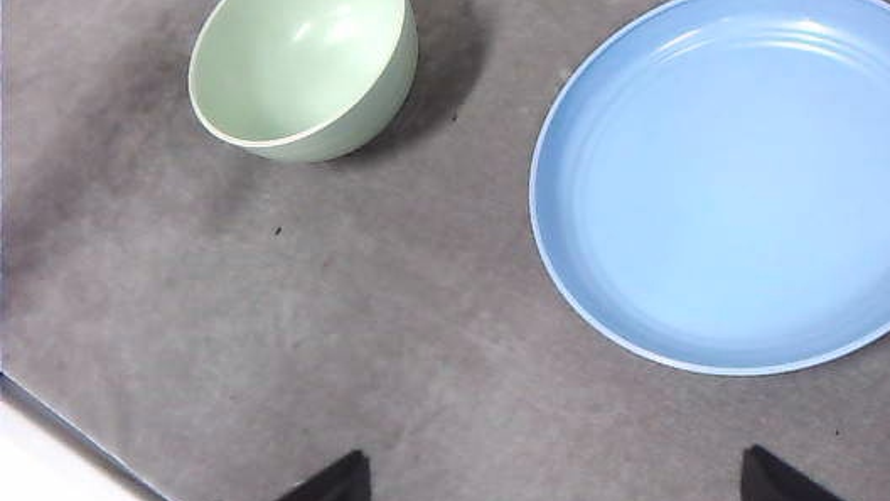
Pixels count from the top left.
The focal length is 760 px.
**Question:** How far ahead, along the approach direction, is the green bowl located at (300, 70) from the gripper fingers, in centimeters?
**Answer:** about 39.0 centimeters

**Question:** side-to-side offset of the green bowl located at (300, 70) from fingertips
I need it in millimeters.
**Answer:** left 157 millimeters

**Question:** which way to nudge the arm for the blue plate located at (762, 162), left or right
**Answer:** right

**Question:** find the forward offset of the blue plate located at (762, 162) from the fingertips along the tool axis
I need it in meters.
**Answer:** about 0.258 meters

